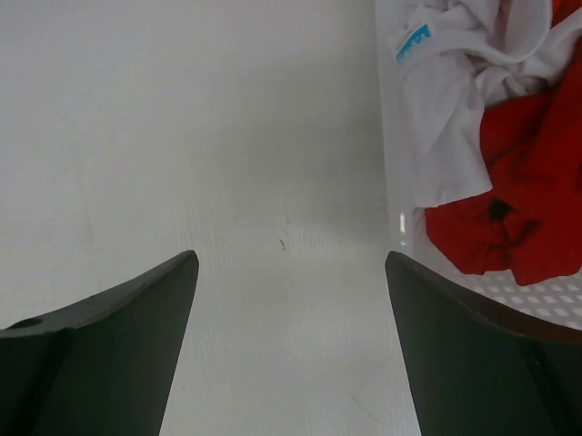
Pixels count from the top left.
Input: Would the fingertips go beyond being level with the crumpled white t-shirt at pixel (449, 99) if the gripper moved 7 inches the way it points?
Output: Yes
Input: In this gripper-camera shot, is the red t-shirt at pixel (532, 190) positioned within 2.8 inches of the fingertips, measured point to point?
Output: No
Input: The red t-shirt at pixel (532, 190) is the goal: which vertical direction on screen gets the crumpled white t-shirt at pixel (449, 99) there?
Output: down
Input: is the crumpled white t-shirt at pixel (449, 99) on the right of the claw?
Output: Yes
